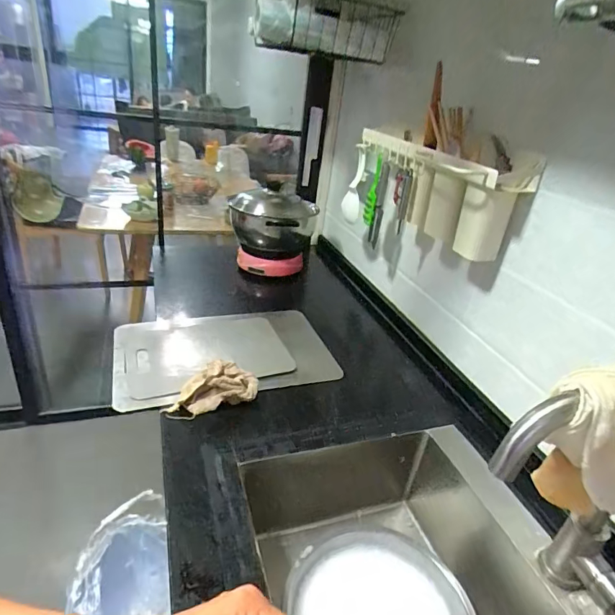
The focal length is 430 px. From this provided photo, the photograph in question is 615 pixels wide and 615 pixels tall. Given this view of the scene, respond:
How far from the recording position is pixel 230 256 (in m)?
1.297

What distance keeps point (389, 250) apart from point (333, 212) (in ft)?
1.592

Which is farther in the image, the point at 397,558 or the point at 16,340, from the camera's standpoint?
the point at 16,340

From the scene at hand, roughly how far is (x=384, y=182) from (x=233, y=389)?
583 millimetres

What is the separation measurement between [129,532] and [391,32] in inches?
42.83

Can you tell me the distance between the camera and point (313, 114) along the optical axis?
1381mm

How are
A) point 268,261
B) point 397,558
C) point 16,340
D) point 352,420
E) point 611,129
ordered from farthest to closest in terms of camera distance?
point 16,340, point 268,261, point 352,420, point 397,558, point 611,129

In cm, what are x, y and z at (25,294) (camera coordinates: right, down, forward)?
(-109.4, -4.9, 166.5)

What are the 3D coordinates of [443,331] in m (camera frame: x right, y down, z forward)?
(0.311, 0.055, 0.984)

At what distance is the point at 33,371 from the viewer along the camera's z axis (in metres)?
1.652

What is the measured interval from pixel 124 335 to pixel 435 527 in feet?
2.418

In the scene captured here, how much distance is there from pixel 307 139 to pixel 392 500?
1127 mm

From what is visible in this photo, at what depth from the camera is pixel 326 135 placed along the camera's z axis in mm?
1403

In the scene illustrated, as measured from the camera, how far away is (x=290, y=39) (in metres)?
0.910

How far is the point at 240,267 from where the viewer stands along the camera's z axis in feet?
4.128

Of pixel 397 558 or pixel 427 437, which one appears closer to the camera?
pixel 397 558

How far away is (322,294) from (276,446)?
582mm

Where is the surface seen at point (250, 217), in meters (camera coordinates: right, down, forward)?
(-0.156, -0.246, 1.167)

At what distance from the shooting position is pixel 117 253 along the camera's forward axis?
246.9cm

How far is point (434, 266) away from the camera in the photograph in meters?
0.946

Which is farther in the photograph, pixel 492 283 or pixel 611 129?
pixel 492 283

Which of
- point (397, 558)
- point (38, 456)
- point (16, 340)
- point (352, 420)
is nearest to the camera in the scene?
point (397, 558)

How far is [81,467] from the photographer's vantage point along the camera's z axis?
1.409 meters
